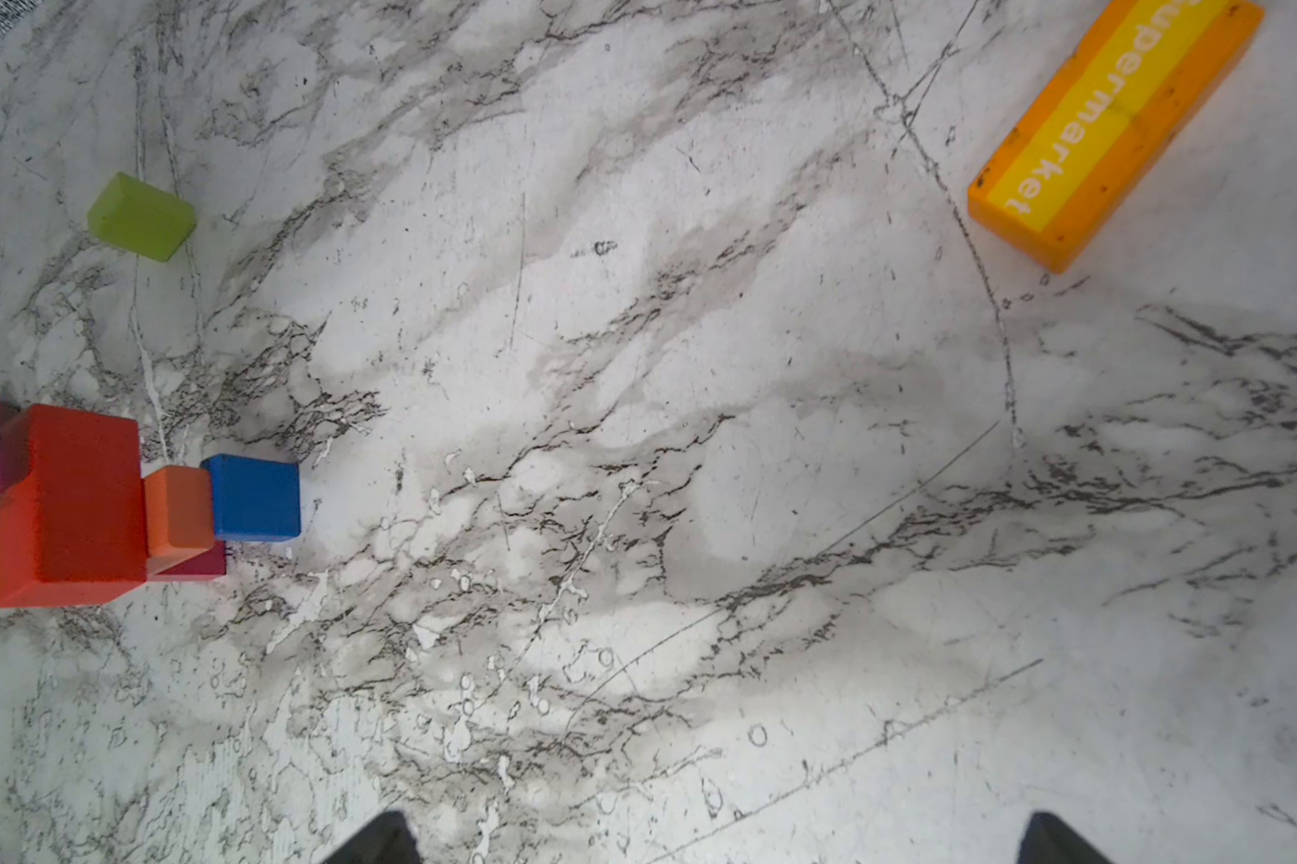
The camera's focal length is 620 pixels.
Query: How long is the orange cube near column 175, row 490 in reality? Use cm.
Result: Approximately 3.4 centimetres.
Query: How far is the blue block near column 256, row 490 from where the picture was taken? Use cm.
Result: 24.9 centimetres, roughly.
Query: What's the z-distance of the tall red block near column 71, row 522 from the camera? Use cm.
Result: About 20.9 centimetres from the camera.
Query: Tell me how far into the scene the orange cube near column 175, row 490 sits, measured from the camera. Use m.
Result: About 0.227 metres from the camera.
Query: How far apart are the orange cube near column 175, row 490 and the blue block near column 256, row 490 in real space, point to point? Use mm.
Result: About 25 millimetres, straight-line.
